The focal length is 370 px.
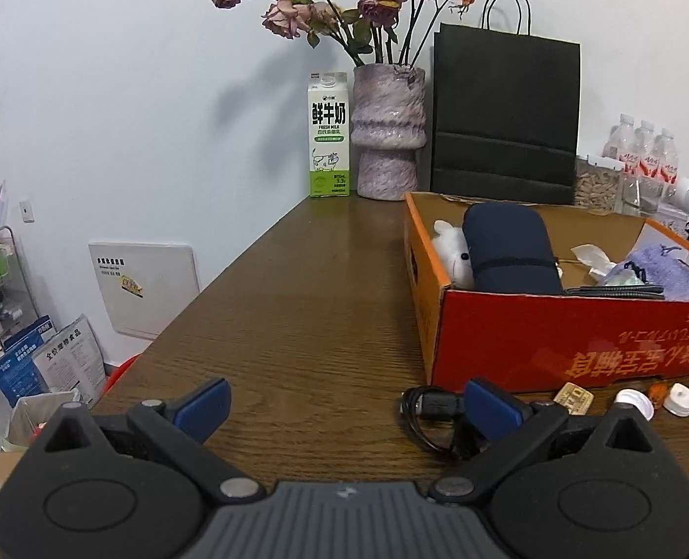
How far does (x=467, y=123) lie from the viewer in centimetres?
55.2

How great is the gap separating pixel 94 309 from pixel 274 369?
120.5 centimetres

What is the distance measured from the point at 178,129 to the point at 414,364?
2.639 ft

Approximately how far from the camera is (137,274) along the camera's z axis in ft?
3.17

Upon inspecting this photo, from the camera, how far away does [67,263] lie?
1030 millimetres

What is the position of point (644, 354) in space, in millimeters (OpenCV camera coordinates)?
(200, 49, 180)

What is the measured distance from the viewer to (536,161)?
54.7 cm

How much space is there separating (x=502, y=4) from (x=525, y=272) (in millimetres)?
630

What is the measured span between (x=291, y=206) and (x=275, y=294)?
50.5cm

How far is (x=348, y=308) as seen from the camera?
306mm

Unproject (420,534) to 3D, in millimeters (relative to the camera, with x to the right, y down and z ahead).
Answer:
(12, 39, 46)

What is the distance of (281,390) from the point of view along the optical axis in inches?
8.55

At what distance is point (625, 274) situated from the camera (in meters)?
0.22

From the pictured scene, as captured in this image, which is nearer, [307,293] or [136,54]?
[307,293]

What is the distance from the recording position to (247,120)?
2.393ft

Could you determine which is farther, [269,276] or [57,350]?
[57,350]

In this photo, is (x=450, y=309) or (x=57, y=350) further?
(x=57, y=350)
